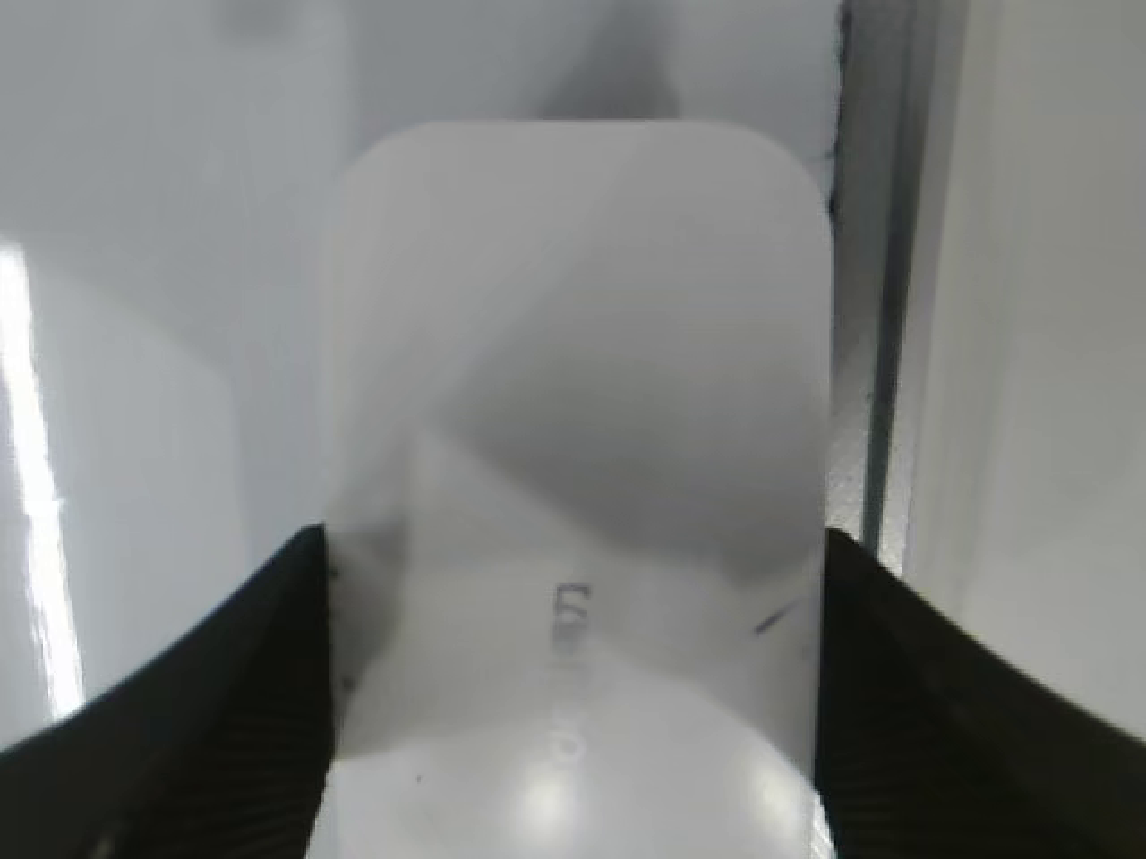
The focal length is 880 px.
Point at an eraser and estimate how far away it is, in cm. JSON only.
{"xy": [584, 414], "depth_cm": 10.2}
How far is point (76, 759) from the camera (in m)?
0.07
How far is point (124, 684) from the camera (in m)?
0.08
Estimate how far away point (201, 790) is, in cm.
7.1
